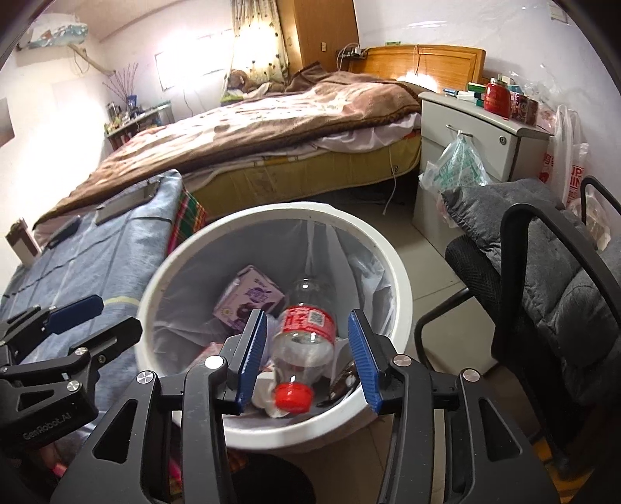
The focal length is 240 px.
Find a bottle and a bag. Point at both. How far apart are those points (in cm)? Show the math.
Bottle: pixel (302, 347), depth ≈ 19.2 cm
Bag: pixel (460, 167), depth ≈ 52.6 cm
Difference across the image ≈ 54.4 cm
Depth difference = 52.6 − 19.2 = 33.4 cm
Straight-line distance = √(difference across the image² + depth difference²) = √(54.4² + 33.4²) = 63.8 cm
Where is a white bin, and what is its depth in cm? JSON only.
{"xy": [270, 237], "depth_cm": 27.6}
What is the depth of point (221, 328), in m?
0.28
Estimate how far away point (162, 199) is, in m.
0.35
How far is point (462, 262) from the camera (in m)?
0.33
